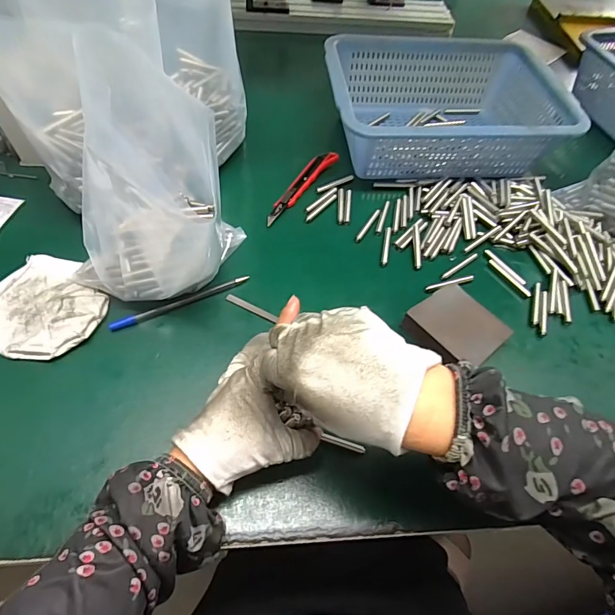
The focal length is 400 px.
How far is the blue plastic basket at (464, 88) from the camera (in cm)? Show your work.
Edges: (335, 107), (578, 100)
Physical span parallel to the image plane ≈ 33.7 cm
Apparent span = sqrt((578 - 335)^2 + (107 - 100)^2) = 243 px
Depth = focal length * physical span / apparent span = 400 * 33.7 / 243 = 55.5 cm
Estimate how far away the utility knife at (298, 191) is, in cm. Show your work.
Edges: (337, 153), (267, 225)
Physical span parallel to the image plane ≈ 12.8 cm
Apparent span = sqrt((337 - 267)^2 + (225 - 153)^2) = 100 px
Depth = focal length * physical span / apparent span = 400 * 12.8 / 100 = 51.2 cm
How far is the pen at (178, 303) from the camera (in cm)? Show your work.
Edges: (109, 328), (248, 279)
Physical span parallel to the image plane ≈ 14.8 cm
Apparent span = sqrt((248 - 109)^2 + (328 - 279)^2) = 147 px
Depth = focal length * physical span / apparent span = 400 * 14.8 / 147 = 40.3 cm
